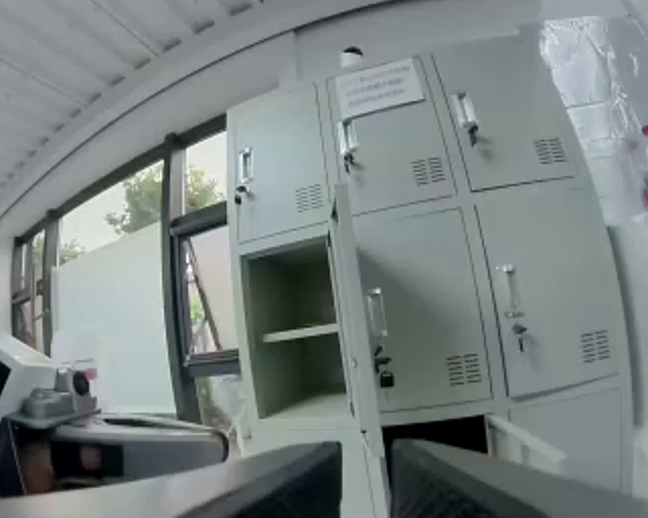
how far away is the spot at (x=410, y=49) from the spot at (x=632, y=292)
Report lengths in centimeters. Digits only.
83.5
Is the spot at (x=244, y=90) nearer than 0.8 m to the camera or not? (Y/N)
N
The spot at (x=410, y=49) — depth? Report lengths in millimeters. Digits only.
764
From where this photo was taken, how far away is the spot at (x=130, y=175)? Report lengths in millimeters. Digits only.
2354
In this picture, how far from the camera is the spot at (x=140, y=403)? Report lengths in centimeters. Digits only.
191.1
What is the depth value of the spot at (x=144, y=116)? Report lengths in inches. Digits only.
77.9
